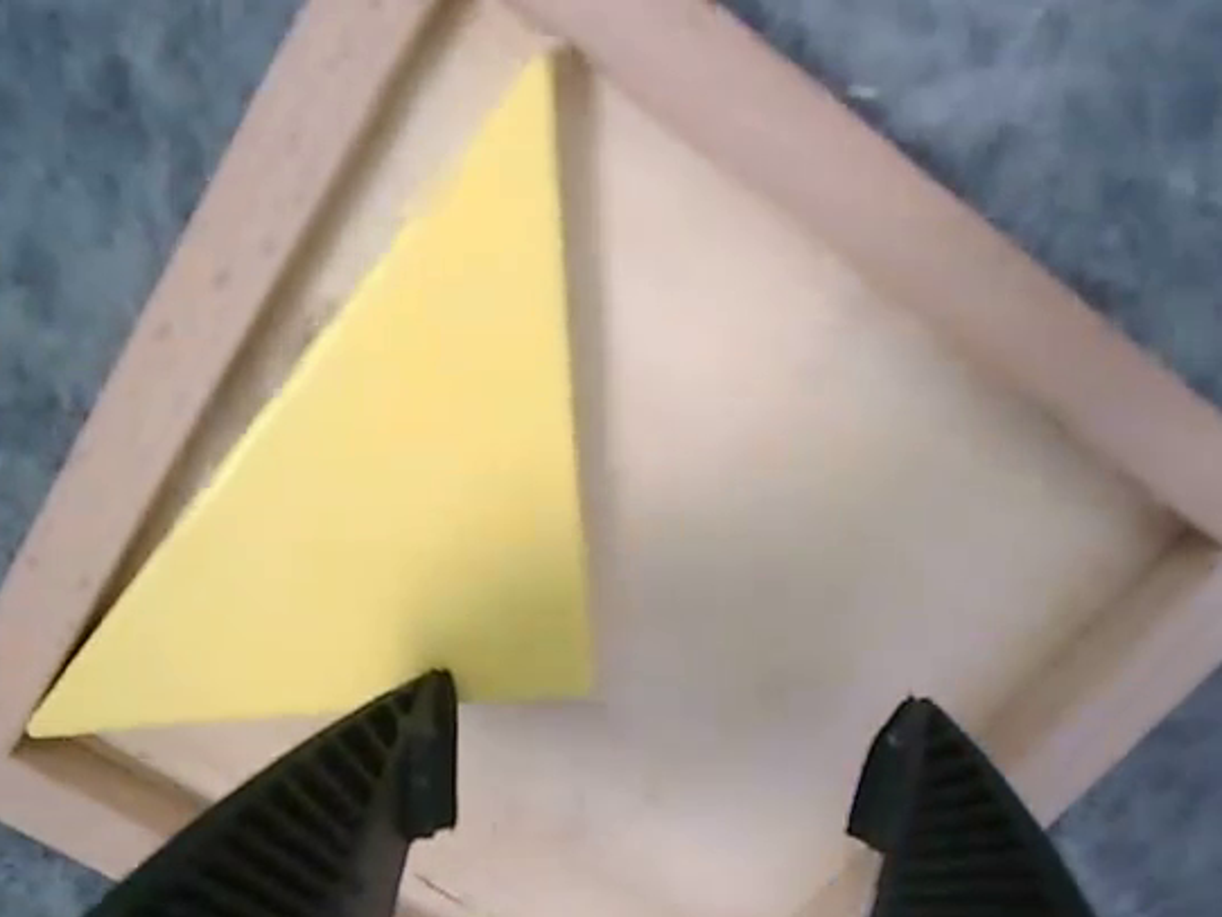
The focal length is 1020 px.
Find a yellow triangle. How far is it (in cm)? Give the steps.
Pixel: (387, 531)
Endpoints: (282, 391), (586, 622)
Size in pixels = √((586 - 282)² + (622 - 391)²) = 382 px
Real size ≈ 4.2 cm
Distance from the camera = focal length · real size / size in pixels = 1020 · 4.2 / 382 = 11.2 cm
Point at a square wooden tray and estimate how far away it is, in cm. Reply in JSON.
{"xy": [884, 473], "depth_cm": 12.0}
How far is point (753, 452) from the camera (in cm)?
11.9
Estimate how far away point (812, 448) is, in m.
0.119
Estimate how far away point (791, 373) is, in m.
0.115
